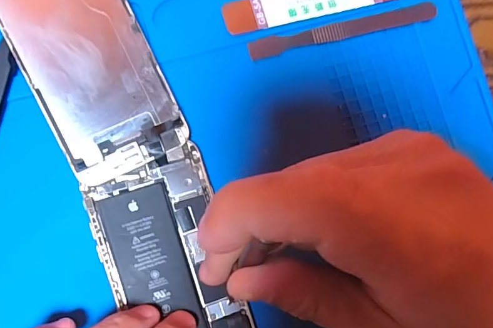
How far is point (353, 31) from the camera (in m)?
0.23
